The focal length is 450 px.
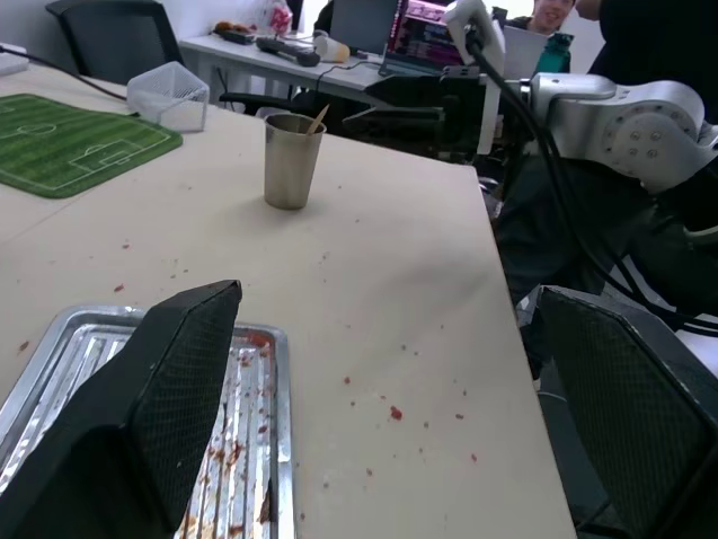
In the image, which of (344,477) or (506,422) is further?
(506,422)

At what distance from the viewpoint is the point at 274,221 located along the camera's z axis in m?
0.44

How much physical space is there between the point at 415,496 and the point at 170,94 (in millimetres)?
590

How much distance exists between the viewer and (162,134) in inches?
22.04

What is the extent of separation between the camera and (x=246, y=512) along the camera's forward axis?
201mm

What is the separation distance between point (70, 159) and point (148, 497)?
0.49 metres

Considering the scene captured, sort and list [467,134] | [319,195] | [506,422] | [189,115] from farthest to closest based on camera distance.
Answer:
[189,115] > [319,195] > [467,134] > [506,422]

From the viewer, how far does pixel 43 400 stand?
223mm

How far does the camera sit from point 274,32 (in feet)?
5.87

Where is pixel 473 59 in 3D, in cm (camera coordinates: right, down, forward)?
(7.4, -13.7, 28.9)

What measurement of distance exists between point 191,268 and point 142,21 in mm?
1017

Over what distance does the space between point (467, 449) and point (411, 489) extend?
0.05m

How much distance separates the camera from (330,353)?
298 millimetres

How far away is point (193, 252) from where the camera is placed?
14.49 inches

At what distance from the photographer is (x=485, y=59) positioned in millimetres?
287

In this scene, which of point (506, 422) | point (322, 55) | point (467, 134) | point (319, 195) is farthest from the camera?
point (322, 55)

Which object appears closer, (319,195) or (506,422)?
(506,422)

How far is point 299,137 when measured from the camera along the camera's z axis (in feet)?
1.38

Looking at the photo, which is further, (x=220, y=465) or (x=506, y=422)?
(x=506, y=422)

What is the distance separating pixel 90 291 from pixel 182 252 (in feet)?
0.26

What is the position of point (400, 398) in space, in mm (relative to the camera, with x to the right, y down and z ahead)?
(25, 81, 279)

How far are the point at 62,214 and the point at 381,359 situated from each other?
0.976 ft

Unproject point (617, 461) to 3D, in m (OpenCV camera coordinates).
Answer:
(0.043, 0.032, 0.074)
